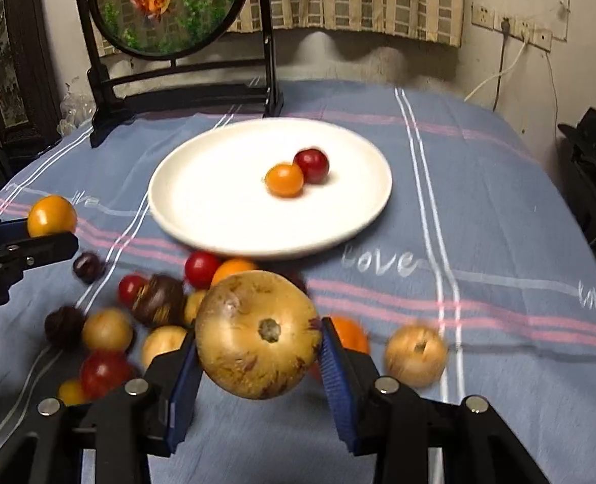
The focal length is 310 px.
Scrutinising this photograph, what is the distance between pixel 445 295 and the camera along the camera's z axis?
0.728 feet

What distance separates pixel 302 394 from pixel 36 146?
5.827ft

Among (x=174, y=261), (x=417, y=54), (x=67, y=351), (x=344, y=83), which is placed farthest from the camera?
(x=417, y=54)

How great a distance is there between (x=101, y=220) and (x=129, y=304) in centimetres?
15.7

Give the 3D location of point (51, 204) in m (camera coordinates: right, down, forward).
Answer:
(-0.155, -0.025, 0.151)

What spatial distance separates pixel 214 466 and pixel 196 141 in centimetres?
35.6

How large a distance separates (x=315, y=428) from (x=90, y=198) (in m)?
0.359

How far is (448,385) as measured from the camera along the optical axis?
0.177 meters

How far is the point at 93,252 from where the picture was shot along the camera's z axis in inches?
9.80

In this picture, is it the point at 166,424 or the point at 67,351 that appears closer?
the point at 166,424

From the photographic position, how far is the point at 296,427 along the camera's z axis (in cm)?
16.6

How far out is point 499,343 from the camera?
186mm

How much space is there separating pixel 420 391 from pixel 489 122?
50.6 centimetres

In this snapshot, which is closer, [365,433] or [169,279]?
[365,433]

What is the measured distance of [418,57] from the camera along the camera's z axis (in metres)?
0.878

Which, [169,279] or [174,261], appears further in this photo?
[174,261]

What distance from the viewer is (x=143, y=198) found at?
0.330 m

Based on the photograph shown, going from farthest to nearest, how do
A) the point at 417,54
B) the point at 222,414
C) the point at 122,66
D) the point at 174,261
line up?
the point at 122,66
the point at 417,54
the point at 174,261
the point at 222,414

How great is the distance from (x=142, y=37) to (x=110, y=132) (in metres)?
0.203

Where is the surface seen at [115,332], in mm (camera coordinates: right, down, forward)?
(-129, 65, 189)

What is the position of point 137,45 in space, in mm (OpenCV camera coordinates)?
(-269, -349, 413)

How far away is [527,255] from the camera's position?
0.805 ft

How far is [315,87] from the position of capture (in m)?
0.574
